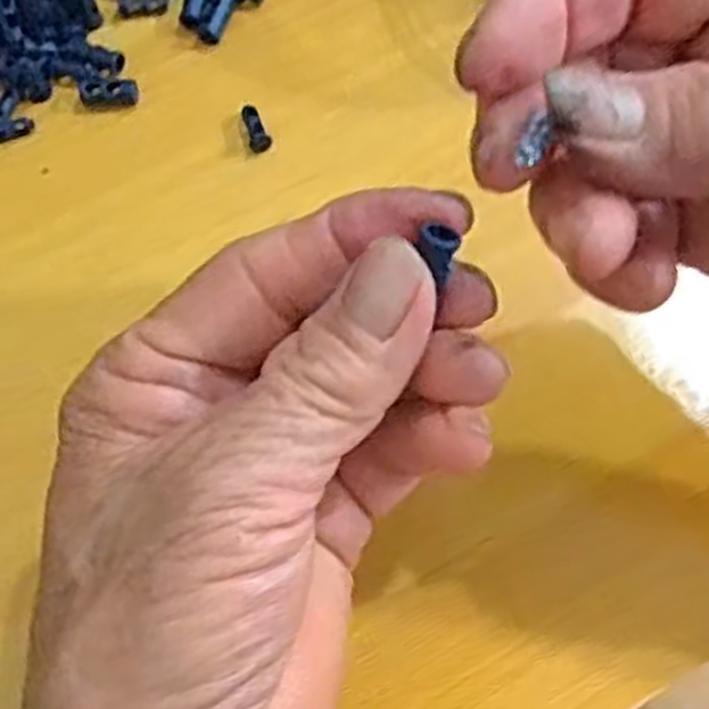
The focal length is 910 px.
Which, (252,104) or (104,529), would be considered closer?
(104,529)

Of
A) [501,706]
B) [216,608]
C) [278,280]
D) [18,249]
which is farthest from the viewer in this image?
[18,249]

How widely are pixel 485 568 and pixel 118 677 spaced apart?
119 millimetres

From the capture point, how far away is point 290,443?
15.7cm

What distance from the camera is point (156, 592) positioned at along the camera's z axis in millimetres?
150

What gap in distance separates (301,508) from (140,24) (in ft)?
0.710

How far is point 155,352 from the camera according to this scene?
177mm

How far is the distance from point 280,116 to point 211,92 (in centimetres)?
2.6

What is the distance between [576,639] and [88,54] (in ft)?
0.780

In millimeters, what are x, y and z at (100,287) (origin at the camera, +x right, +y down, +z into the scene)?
(-79, -21, 282)

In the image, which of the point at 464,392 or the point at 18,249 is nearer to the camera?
the point at 464,392

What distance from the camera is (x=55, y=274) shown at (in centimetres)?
28.3

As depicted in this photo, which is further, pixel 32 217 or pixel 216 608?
pixel 32 217

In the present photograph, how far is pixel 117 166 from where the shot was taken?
29.4cm

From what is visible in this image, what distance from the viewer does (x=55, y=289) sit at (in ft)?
0.923

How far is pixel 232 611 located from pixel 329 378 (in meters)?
0.043

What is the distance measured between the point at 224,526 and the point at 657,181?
3.76 inches

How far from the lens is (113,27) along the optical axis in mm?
310

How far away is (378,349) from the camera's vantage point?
162 millimetres

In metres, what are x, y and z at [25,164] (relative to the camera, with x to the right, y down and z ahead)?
(-0.106, -0.061, 0.295)

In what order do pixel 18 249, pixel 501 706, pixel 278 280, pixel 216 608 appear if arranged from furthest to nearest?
pixel 18 249
pixel 501 706
pixel 278 280
pixel 216 608

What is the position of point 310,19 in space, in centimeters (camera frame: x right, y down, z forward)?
(-1.5, -11.5, 31.3)

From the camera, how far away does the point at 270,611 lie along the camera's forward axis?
6.14 inches
